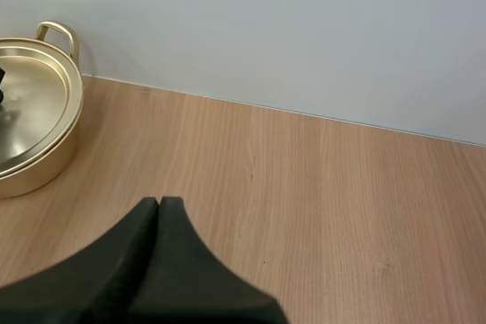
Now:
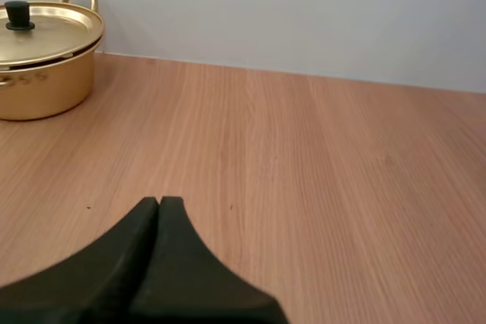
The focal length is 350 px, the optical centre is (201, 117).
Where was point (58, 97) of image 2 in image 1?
[37, 178]
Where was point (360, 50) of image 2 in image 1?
[386, 102]
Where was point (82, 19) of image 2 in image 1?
[59, 72]
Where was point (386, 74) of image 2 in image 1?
[413, 125]
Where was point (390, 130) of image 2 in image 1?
[397, 218]
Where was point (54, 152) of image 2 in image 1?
[34, 248]
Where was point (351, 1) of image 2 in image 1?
[385, 57]
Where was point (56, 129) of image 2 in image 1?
[37, 210]
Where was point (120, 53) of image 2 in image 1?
[111, 77]
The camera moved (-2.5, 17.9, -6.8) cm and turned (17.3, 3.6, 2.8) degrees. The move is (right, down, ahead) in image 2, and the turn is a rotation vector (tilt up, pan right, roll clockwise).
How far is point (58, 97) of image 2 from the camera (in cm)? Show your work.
Match in image 1: (37, 178)
Lens distortion: small
With the camera's turn undone = (37, 178) rotated by (-17.3, -3.6, -2.8) degrees = (-5, 312)
Shift in y = 312 - 97 = 215 px
Pixels from centre = 312 - 117 = 195 px
Depth = (focal length × move down - pixels from centre × move ahead) / shift = (350 × 17.9 - 195 × (-6.8)) / 215 = (6265 - (-1326)) / 215 = 7591 / 215 = 35.3 cm
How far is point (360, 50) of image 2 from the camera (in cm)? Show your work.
Match in image 1: (386, 102)
Lens distortion: small
With the camera's turn undone = (386, 102) rotated by (-17.3, -3.6, -2.8) degrees = (365, 200)
Shift in y = 200 - 50 = 150 px
Pixels from centre = 200 - 117 = 83 px
Depth = (focal length × move down - pixels from centre × move ahead) / shift = (350 × 17.9 - 83 × (-6.8)) / 150 = (6265 - (-564.4)) / 150 = 6829.4 / 150 = 45.5 cm
